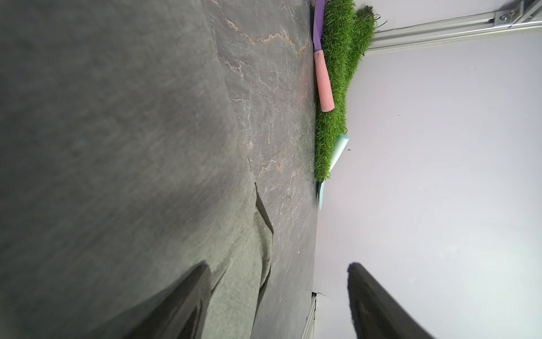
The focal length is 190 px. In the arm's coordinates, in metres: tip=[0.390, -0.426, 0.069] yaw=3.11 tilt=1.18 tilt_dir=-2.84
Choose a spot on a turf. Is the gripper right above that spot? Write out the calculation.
Turf: pixel (349, 25)
Where the gripper would land: (188, 247)
Offset right in the image: about 0.329 m
Offset up in the image: about 0.249 m
Image right, in the arm's axes = (cos(yaw), sin(yaw)) = (cos(3.11), sin(3.11)) = (-1.000, 0.032)
Image up, in the arm's axes = (-sin(yaw), cos(yaw)) = (-0.032, -1.000)
Move = offset right * image right + offset up * image up = 0.329 * (-1.000, 0.032) + 0.249 * (-0.032, -1.000) = (-0.337, -0.238) m
Goal = tip + move = (0.390, -0.426) + (-0.337, -0.238) = (0.053, -0.664) m
Length of the move = sqrt((-0.337)^2 + (-0.238)^2) = 0.413 m
Lined up (within 0.02 m)? 0.413 >= 0.02, so no
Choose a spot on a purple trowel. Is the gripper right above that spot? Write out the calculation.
Purple trowel: pixel (322, 76)
Where the gripper would land: (188, 247)
Offset right in the image: about 0.304 m
Offset up in the image: about 0.164 m
Image right, in the arm's axes = (cos(yaw), sin(yaw)) = (cos(3.11), sin(3.11)) = (-1.000, 0.032)
Image up, in the arm's axes = (-sin(yaw), cos(yaw)) = (-0.032, -1.000)
Move = offset right * image right + offset up * image up = 0.304 * (-1.000, 0.032) + 0.164 * (-0.032, -1.000) = (-0.309, -0.154) m
Goal = tip + move = (0.390, -0.426) + (-0.309, -0.154) = (0.081, -0.580) m
Length of the move = sqrt((-0.309)^2 + (-0.154)^2) = 0.345 m
Lined up (within 0.02 m)? 0.345 >= 0.02, so no
